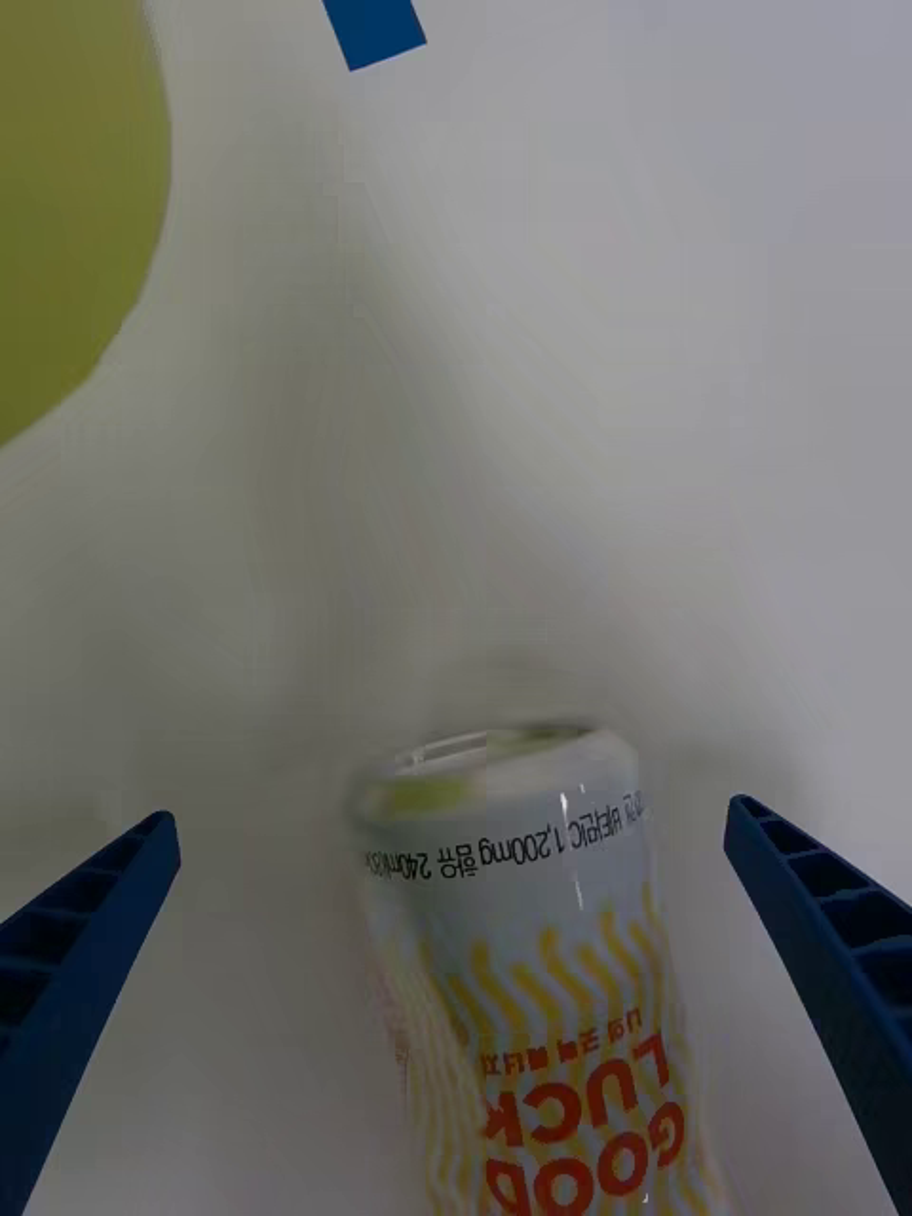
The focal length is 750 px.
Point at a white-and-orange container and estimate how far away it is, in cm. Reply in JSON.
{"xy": [523, 949], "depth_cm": 10.5}
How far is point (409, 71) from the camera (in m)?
0.169
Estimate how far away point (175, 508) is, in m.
0.163
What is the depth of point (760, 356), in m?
0.164
